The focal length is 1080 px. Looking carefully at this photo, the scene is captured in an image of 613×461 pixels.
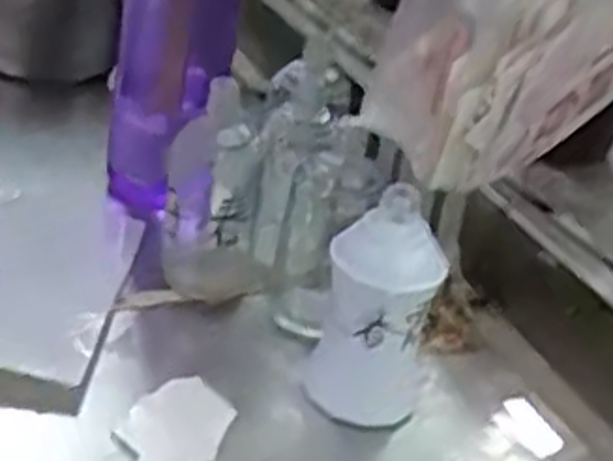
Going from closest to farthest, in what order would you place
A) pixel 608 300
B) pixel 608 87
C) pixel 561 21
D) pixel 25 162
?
pixel 561 21 → pixel 608 87 → pixel 608 300 → pixel 25 162

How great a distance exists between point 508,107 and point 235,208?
16.8 centimetres

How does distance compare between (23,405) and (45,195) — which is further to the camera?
(45,195)

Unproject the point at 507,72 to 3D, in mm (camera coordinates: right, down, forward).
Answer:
(86, -68, 476)

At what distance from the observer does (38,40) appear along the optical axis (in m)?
0.76

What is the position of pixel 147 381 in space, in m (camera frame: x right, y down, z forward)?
(-0.081, 0.077, 0.550)

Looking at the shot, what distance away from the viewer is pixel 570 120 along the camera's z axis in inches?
21.65

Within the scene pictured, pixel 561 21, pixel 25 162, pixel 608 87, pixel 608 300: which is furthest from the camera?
pixel 25 162

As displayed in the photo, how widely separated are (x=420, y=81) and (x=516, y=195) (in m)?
0.22

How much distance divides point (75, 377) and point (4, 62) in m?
0.31

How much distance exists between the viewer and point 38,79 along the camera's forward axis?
2.547ft

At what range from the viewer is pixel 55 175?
2.263 ft

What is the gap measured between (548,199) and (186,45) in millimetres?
249

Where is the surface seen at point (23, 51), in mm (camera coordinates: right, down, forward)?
(-203, -129, 759)

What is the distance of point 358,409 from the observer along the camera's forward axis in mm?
559

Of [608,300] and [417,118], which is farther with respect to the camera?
[608,300]

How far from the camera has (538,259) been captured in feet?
2.13

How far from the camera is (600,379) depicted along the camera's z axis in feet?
2.00

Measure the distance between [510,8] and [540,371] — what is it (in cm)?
46.0

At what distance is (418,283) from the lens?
1.690 feet

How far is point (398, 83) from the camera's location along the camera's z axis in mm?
480

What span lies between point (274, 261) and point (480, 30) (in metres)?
0.20

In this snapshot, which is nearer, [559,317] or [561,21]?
[561,21]
